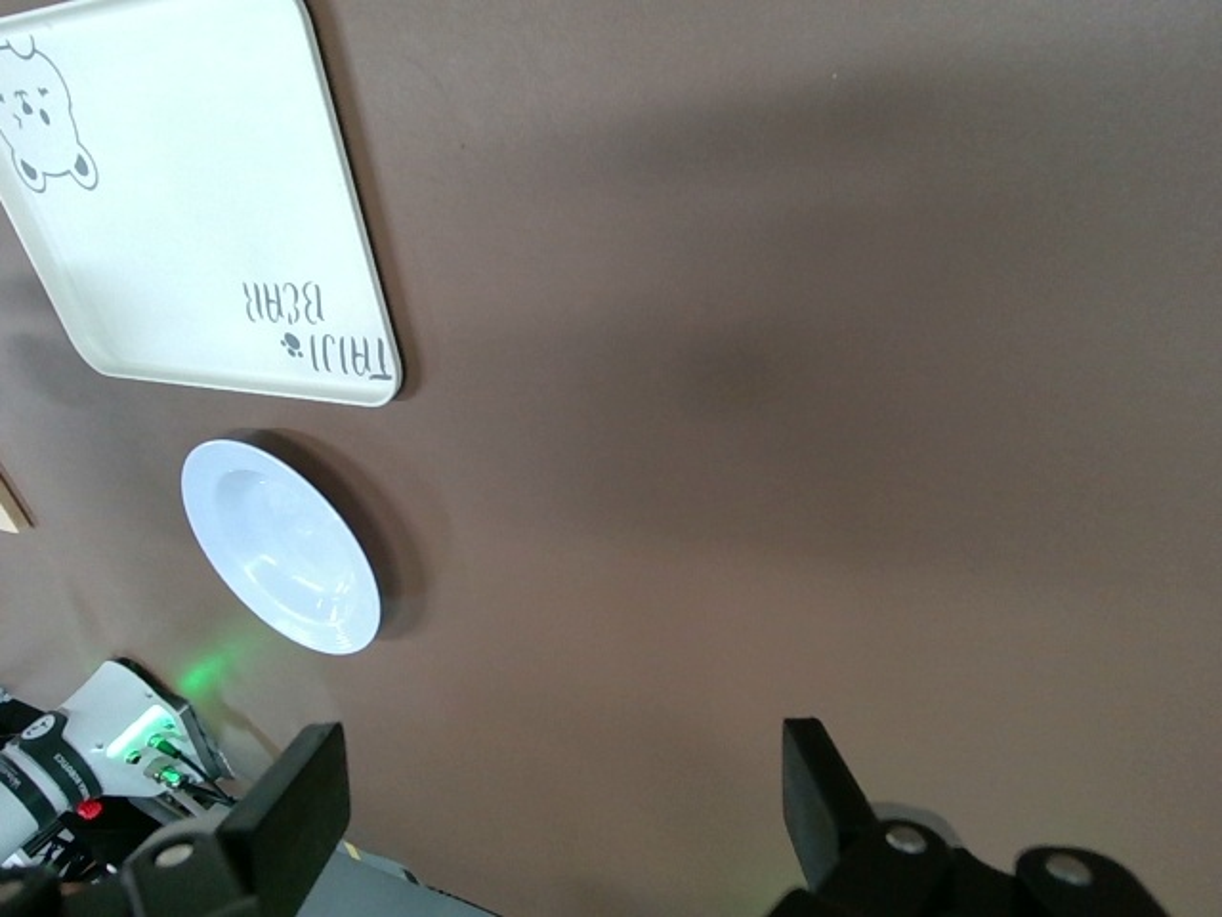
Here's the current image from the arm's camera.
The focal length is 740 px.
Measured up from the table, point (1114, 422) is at 0.0 centimetres.
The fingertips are 25.8 centimetres off the table.
